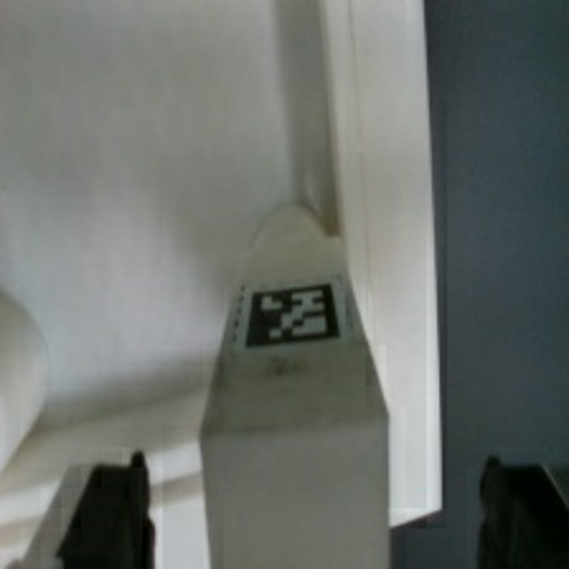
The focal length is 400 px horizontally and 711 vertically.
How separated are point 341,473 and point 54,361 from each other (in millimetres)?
135

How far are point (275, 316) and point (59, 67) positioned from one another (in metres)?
0.100

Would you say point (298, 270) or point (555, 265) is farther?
point (555, 265)

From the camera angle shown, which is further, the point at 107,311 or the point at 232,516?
the point at 107,311

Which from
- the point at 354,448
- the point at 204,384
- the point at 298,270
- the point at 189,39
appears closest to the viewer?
the point at 354,448

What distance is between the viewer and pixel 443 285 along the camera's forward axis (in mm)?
159

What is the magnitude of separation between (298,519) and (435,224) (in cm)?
10.6

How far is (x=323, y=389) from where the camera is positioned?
7.4 cm

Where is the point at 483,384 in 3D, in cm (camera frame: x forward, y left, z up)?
(16.7, -8.1, -2.4)

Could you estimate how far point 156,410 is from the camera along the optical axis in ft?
0.523

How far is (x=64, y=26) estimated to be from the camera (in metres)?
0.137

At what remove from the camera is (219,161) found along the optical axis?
0.482 ft

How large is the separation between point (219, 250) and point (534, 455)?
5.60 inches

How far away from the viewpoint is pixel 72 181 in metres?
0.147

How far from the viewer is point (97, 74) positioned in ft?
0.460

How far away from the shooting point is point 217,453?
68 millimetres

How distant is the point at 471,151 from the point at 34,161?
0.523 ft

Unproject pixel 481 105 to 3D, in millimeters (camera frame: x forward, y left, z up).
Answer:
(147, -70, 36)

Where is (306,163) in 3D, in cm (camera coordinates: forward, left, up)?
(14.8, -0.6, 2.4)

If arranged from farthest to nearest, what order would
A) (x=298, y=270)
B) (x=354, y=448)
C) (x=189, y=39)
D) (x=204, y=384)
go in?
(x=204, y=384), (x=189, y=39), (x=298, y=270), (x=354, y=448)

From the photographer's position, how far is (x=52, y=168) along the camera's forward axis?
14.6 cm

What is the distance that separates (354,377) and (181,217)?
94mm

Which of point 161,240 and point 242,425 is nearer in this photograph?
point 242,425
